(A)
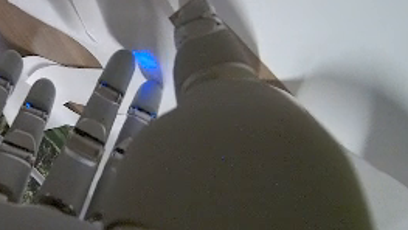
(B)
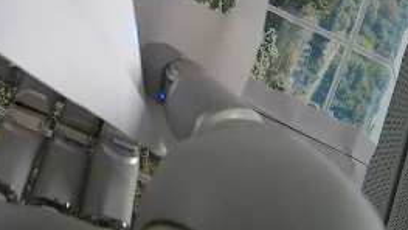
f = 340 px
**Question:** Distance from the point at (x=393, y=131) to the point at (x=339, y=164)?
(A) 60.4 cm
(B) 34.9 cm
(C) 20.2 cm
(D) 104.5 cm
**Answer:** D

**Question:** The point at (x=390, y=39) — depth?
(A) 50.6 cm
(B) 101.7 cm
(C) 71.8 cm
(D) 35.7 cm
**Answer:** C

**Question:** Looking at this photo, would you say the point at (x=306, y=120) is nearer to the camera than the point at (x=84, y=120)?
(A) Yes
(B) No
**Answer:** B

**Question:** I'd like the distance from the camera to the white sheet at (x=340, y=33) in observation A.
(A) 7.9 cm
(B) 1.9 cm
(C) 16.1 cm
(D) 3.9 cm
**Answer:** C

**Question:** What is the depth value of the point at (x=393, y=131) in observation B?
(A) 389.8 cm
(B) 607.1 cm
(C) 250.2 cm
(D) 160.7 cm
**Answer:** D

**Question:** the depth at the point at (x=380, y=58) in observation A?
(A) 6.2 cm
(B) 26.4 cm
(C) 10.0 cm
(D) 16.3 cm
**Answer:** D

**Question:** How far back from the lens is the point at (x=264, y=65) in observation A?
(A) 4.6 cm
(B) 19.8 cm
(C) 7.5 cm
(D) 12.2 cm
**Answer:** B

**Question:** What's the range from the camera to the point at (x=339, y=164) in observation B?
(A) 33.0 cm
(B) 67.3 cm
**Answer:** B

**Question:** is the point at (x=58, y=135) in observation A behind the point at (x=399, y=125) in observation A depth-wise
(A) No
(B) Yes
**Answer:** B

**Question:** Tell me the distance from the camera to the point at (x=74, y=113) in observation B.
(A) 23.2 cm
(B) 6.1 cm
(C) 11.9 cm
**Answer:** C

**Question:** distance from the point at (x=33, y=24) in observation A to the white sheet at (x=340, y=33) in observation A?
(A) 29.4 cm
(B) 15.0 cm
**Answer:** A

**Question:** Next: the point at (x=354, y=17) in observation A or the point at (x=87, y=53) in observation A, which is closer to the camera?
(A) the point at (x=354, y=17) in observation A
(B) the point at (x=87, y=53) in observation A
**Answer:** A

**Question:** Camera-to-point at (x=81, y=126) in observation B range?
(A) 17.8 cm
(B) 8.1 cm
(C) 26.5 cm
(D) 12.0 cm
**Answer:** D

